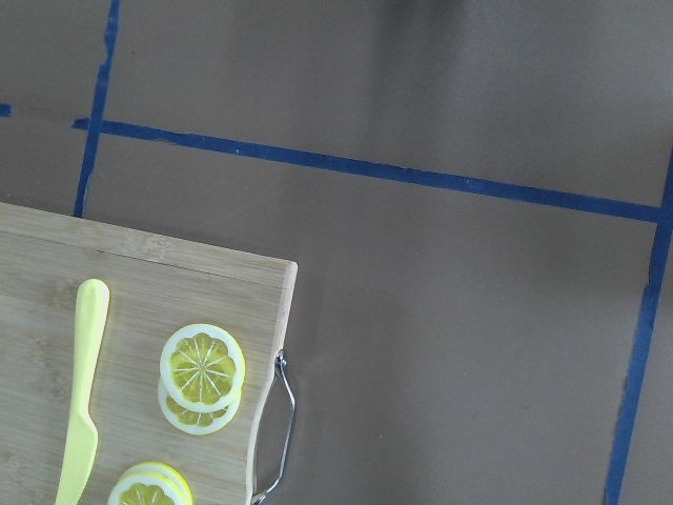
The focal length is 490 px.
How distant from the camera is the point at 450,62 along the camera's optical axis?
1.079ft

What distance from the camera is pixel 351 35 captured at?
0.338 m

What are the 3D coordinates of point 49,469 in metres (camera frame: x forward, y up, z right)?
(0.346, -0.156, -0.206)

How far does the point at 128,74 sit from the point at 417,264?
0.834 feet

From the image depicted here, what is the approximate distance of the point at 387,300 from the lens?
1.098 ft

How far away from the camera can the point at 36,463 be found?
1.139 ft

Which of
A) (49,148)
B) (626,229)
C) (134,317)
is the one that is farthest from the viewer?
(49,148)

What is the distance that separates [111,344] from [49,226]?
0.097 metres

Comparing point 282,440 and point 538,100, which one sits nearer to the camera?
point 538,100

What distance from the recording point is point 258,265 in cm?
33.1

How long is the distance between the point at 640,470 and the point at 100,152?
0.434 meters

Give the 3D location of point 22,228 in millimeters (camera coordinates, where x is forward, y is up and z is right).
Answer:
(353, 16, -230)

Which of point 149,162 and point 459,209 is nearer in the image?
point 459,209

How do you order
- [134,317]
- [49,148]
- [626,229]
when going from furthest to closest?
[49,148]
[134,317]
[626,229]

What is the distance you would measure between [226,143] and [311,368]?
17.2 cm

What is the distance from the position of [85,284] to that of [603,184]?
1.161 feet

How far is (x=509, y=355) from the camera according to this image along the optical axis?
324mm

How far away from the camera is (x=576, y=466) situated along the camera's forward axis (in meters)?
0.318

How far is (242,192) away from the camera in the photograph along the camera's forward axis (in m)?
0.348

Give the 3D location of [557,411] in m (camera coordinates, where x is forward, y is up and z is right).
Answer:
(0.319, -0.106, 0.145)

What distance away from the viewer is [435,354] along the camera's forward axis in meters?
0.330

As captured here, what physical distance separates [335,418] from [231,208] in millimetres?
165
